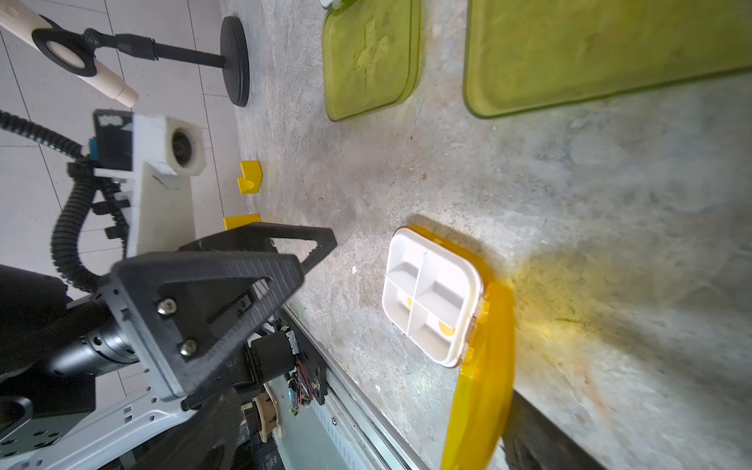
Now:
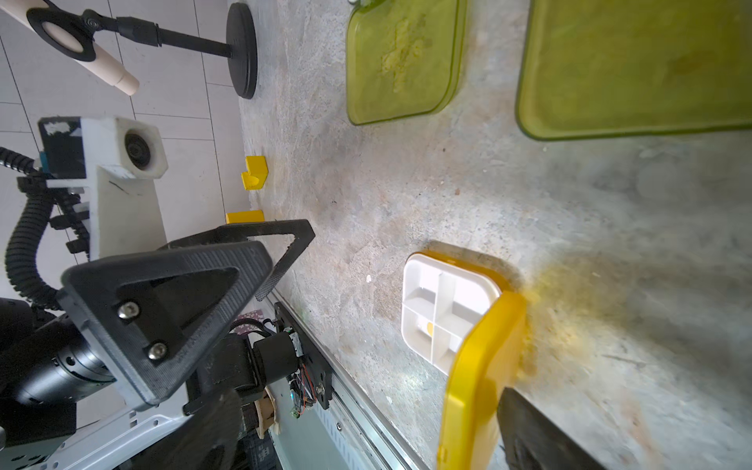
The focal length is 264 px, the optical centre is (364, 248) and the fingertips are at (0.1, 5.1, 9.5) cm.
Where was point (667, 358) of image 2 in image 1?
[608, 314]
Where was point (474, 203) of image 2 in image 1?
[439, 186]
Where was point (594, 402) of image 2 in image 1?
[551, 365]
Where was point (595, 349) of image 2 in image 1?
[549, 314]
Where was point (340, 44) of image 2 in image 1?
[319, 47]
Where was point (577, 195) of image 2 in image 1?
[524, 168]
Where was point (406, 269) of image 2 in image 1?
[392, 246]
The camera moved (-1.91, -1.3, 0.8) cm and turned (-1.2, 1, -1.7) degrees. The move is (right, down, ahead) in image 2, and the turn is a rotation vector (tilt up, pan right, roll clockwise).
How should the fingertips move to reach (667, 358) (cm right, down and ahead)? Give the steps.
In image 1: (608, 314)
Lens distortion: small
Without the rotation = (608, 314) rotated by (1.2, -1, 1.7) degrees = (596, 314)
Shift in x = 596 - 667 = -71 px
Pixels from centre = 596 - 364 = 232 px
Depth = (focal length · move right - pixels from centre · move ahead) / shift = (264 · (-1.91) - 232 · 0.8) / (-71) = (-504.24 - 185.6) / (-71) = -689.84 / (-71) = 9.7 cm
Right of the camera ≈ 11.2 cm
Down from the camera ≈ 3.7 cm
From the fingertips = (right, down, depth) - fingertips = (11.2, 3.7, 9.7) - (0.1, 5.1, 9.5) = (11.1, -1.4, 0.2) cm
Between the fingers? no
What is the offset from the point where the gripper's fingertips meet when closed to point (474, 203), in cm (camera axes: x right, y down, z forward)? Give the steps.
In image 1: (439, 186)
Lens distortion: small
Without the rotation = (439, 186) rotated by (1.2, -1, 1.7) degrees = (436, 183)
Shift in x = 436 - 474 = -38 px
Pixels from centre = 436 - 364 = 72 px
Depth = (focal length · move right - pixels from centre · move ahead) / shift = (264 · (-1.91) - 72 · 0.8) / (-38) = (-504.24 - 57.6) / (-38) = -561.84 / (-38) = 14.8 cm
Right of the camera ≈ 6.2 cm
Down from the camera ≈ -2.3 cm
From the fingertips = (right, down, depth) - fingertips = (6.2, -2.3, 14.8) - (0.1, 5.1, 9.5) = (6.1, -7.4, 5.3) cm
Between the fingers? no
